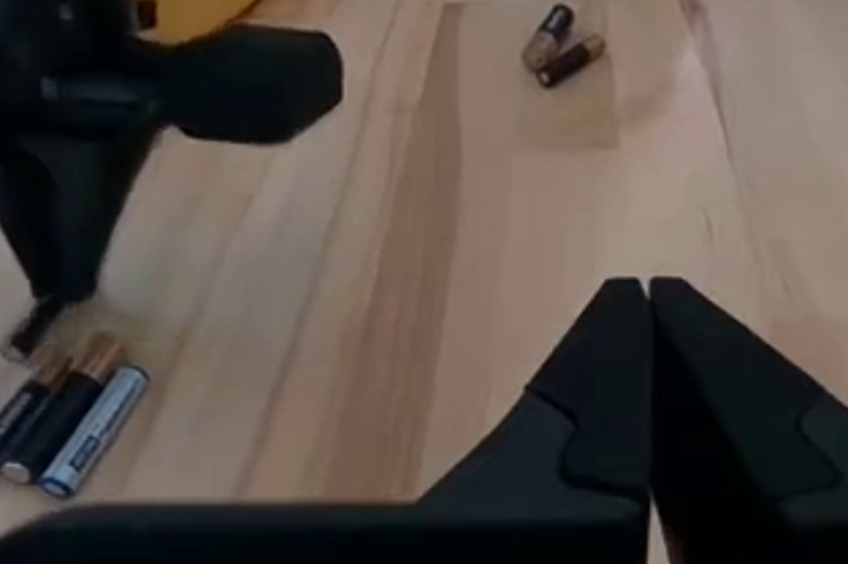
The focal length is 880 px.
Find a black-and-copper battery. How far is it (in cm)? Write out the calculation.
Location: (98, 361)
Endpoints: (12, 479), (116, 337)
Size in the image = sqrt((116 - 12)**2 + (479 - 337)**2) = 176 px
Actual size ~ 5.3 cm
Depth = focal length * actual size / size in the image = 880 * 5.3 / 176 = 26.5 cm
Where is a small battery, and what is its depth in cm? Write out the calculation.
Location: (60, 481)
Endpoints: (51, 496), (140, 370)
Size in the image = sqrt((140 - 51)**2 + (496 - 370)**2) = 154 px
Actual size ~ 4.4 cm
Depth = focal length * actual size / size in the image = 880 * 4.4 / 154 = 25.1 cm
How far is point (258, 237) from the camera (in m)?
0.345
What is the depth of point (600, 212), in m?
0.345
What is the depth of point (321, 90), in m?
0.287
